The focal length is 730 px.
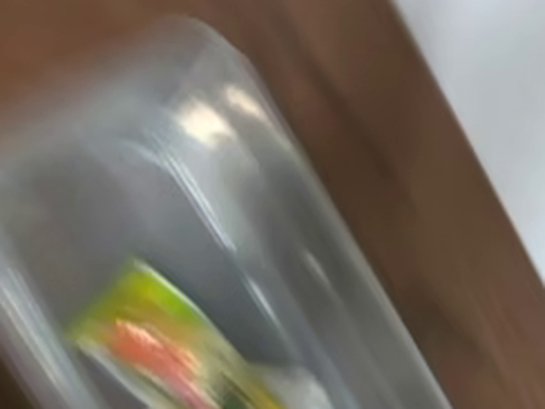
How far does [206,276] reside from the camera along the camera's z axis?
0.397 metres

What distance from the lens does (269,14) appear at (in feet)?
1.483

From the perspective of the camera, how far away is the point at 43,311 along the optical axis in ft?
1.169

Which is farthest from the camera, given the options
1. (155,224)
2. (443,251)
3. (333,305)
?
(443,251)

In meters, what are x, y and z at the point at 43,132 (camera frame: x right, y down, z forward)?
(-0.121, -0.037, 0.377)

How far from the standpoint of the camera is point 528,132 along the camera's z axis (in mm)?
458

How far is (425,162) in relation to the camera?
48.0 cm

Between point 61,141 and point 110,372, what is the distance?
0.123 metres

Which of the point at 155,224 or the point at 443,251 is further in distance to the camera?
the point at 443,251

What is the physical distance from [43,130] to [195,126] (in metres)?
0.085

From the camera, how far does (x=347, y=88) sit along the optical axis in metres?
0.465

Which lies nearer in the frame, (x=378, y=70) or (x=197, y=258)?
(x=197, y=258)

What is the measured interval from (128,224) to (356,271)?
142 millimetres

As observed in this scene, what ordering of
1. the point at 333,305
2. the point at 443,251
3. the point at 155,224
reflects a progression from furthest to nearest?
the point at 443,251 → the point at 333,305 → the point at 155,224

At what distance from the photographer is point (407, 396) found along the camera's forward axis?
0.438 m

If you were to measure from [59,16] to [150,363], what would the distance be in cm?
19.4

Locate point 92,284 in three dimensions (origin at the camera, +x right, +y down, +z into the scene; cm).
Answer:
(-9.4, 4.2, 37.0)

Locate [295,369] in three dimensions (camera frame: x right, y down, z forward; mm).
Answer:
(12, 93, 406)

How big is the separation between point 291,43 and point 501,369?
247 mm

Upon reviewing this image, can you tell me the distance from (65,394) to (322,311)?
0.502 feet

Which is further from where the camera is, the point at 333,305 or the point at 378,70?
the point at 378,70

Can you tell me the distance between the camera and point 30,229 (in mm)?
363

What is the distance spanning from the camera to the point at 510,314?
1.589 ft
